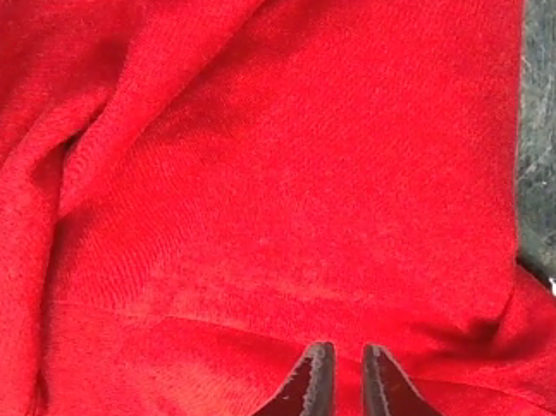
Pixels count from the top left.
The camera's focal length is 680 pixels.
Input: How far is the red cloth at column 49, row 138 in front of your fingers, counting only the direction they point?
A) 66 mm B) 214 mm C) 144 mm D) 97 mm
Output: A) 66 mm
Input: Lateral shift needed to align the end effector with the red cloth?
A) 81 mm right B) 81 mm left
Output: B) 81 mm left
